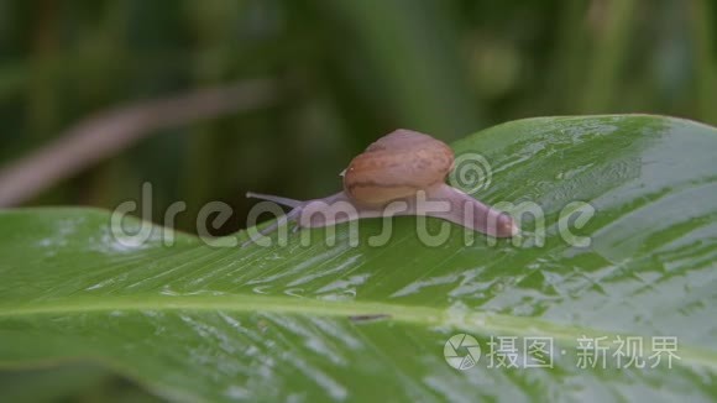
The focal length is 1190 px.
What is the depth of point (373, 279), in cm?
13.9
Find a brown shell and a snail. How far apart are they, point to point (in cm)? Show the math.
Brown shell: pixel (397, 167), depth ≈ 15.8 cm
Snail: pixel (399, 188), depth ≈ 15.7 cm
Offset in the image plane ≈ 0.3 cm
Depth offset = 15.8 - 15.7 = 0.1 cm
Total distance = sqrt(offset in the image plane^2 + depth offset^2) = sqrt(0.3^2 + 0.1^2) = 0.3 cm
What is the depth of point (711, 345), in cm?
12.6
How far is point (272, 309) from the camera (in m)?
0.136
